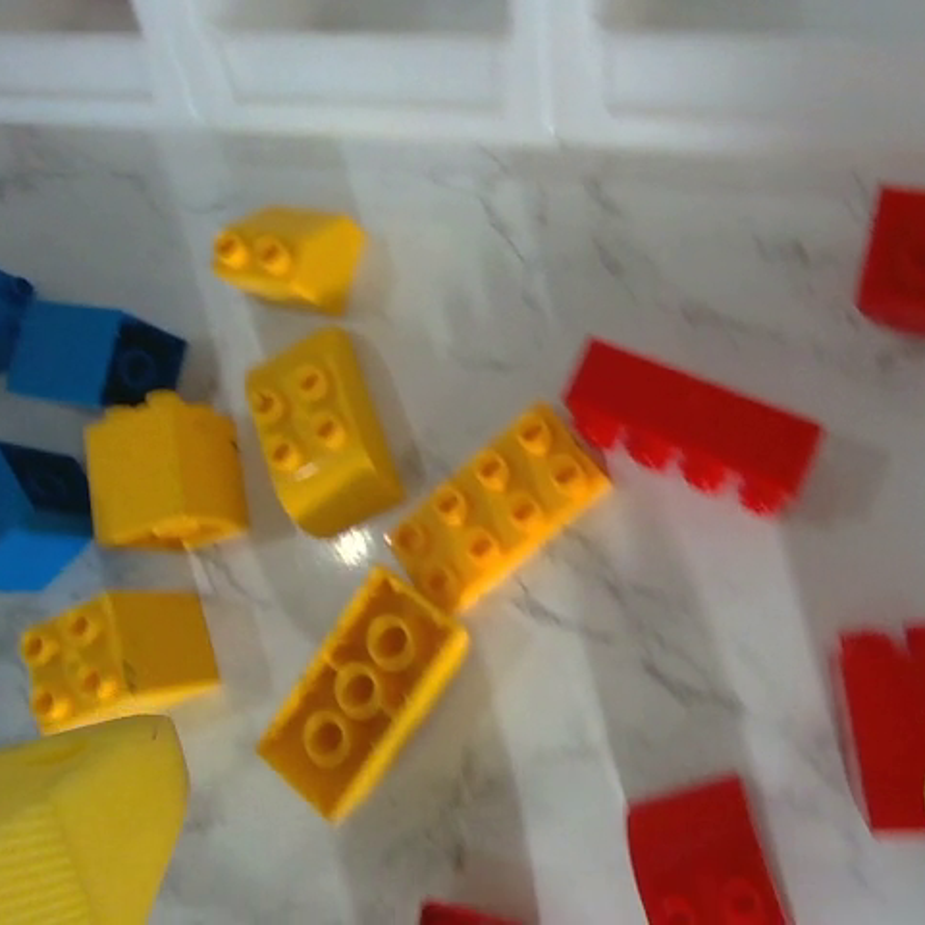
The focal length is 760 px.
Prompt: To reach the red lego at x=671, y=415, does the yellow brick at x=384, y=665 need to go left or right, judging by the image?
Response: right

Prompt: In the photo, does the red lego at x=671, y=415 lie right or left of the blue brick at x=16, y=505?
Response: right

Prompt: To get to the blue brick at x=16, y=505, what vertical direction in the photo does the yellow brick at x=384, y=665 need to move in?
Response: up

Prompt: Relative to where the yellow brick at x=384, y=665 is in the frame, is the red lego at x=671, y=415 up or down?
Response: up

